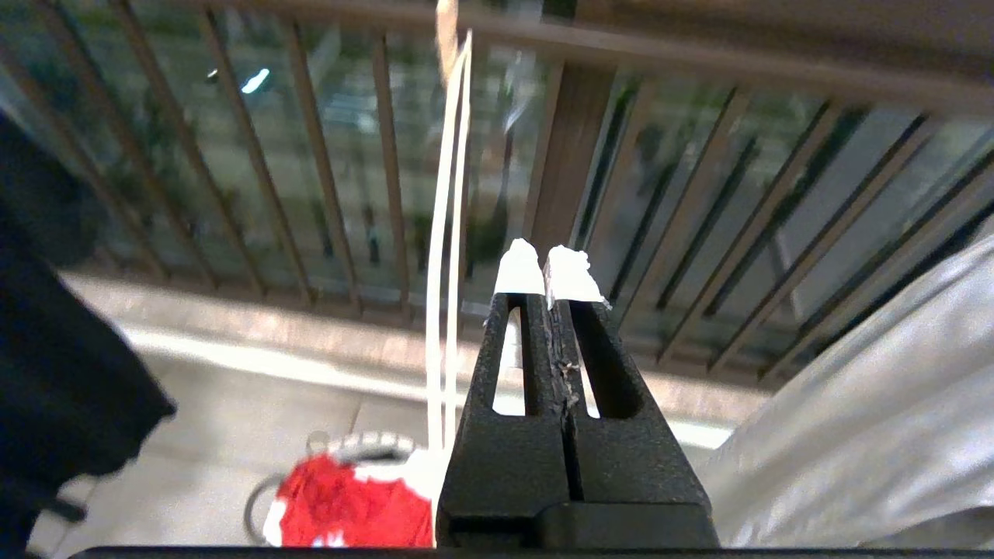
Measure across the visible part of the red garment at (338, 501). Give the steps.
Physical span: about 27.0 cm
Endpoints: (286, 501), (428, 501)
Apparent span = 428 - 286 = 142 px
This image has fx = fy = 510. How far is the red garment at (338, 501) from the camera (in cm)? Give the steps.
Distance from the camera = focal length * physical span / apparent span = 510 * 27.0 / 142 = 97.0 cm
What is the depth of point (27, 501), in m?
0.689
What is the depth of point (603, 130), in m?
0.773
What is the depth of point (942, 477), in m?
0.362
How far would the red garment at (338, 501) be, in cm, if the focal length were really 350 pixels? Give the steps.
Distance from the camera = focal length * physical span / apparent span = 350 * 27.0 / 142 = 66.5 cm
